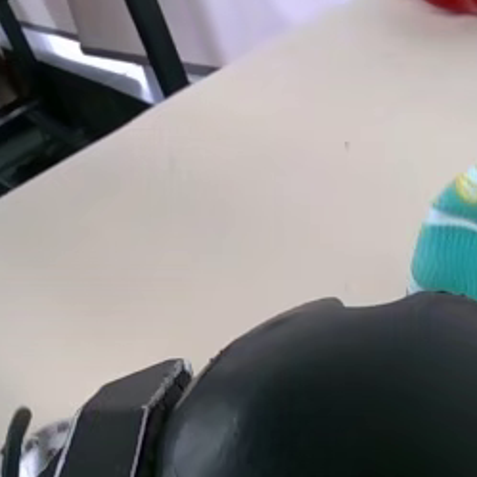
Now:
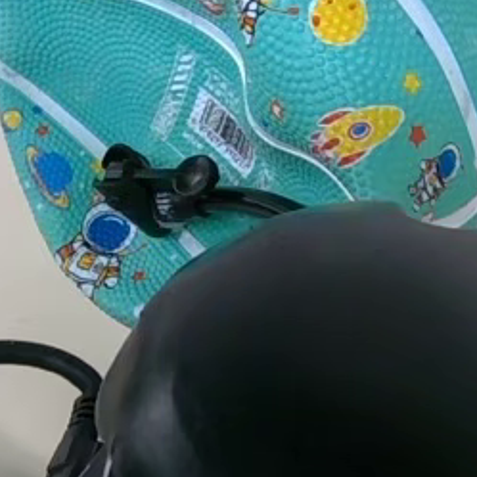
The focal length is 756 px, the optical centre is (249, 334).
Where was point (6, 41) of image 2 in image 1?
[427, 268]
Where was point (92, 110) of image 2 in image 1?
out of view
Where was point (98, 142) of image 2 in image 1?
out of view
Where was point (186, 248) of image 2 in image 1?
out of view
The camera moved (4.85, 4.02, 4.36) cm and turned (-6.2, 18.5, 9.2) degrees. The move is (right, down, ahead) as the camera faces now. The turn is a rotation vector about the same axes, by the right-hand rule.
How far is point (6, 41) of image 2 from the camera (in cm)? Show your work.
Same point in image 1: (427, 268)
Lens distortion: small
Without the rotation = (427, 268) rotated by (6.2, -18.5, -9.2) degrees = (162, 178)
Shift in x = 162 − 6 = 156 px
Pixels from centre = 162 − 249 = -87 px
Depth = (focal length × move right − pixels from centre × move ahead) ÷ shift = (756 × 4.85 − (-87) × 4.36) ÷ 156 = (3666.6 − (-379.32)) ÷ 156 = 4045.92 ÷ 156 = 25.9 cm
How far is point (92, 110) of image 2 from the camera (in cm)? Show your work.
Same point in image 1: out of view, so can't triangulate
Depth ≈ 25.1 cm
